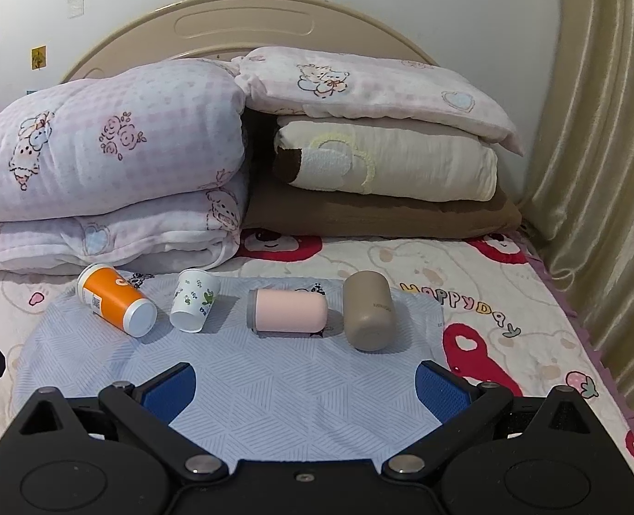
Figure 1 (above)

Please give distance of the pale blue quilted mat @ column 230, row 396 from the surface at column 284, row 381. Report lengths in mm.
76
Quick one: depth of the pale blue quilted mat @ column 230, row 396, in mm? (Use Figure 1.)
407
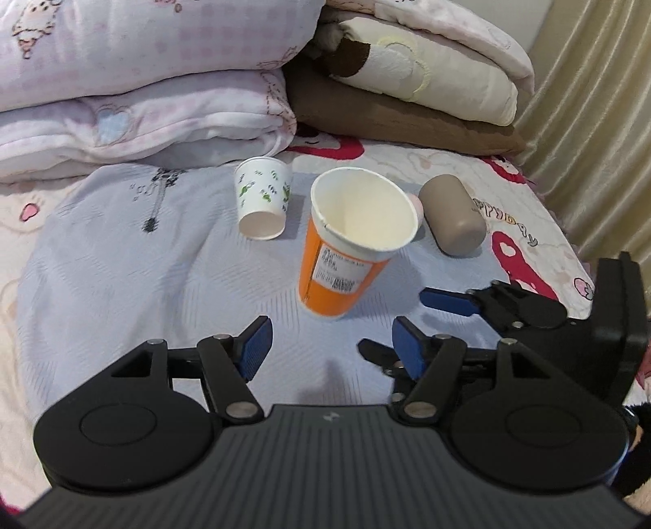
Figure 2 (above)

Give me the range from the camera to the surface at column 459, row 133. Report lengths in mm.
628
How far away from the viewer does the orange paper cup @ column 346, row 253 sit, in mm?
207
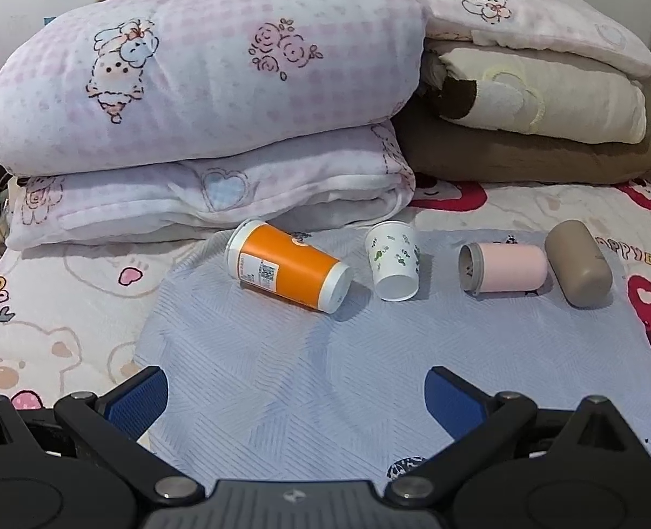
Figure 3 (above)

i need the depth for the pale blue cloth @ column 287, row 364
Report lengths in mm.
416
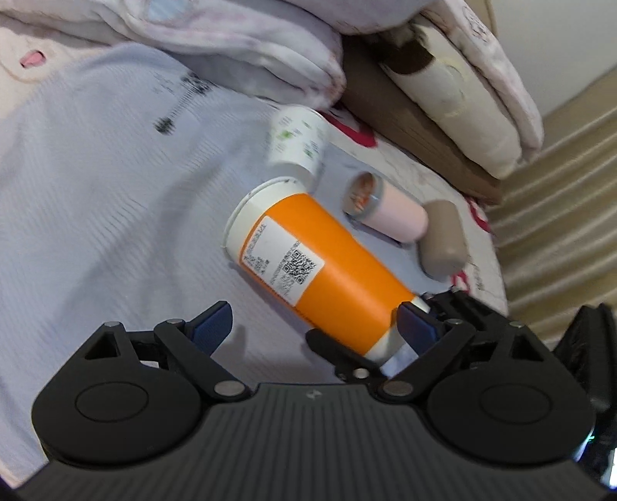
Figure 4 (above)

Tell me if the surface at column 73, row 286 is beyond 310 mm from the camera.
No.
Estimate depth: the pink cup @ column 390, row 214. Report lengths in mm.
335
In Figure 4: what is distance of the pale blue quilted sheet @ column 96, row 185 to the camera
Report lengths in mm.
181
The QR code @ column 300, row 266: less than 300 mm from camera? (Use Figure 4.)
Yes.
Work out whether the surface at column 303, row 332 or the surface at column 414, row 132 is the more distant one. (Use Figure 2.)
surface at column 414, row 132
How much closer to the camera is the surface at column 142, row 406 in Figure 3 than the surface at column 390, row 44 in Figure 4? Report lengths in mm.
317
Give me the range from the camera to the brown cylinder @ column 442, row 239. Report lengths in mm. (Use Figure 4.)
387
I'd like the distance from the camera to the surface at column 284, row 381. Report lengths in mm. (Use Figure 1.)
436
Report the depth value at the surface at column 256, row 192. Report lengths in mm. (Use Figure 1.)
713
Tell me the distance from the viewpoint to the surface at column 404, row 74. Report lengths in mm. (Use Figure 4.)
436
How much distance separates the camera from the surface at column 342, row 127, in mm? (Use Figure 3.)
536
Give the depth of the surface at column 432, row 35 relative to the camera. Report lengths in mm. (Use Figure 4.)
382
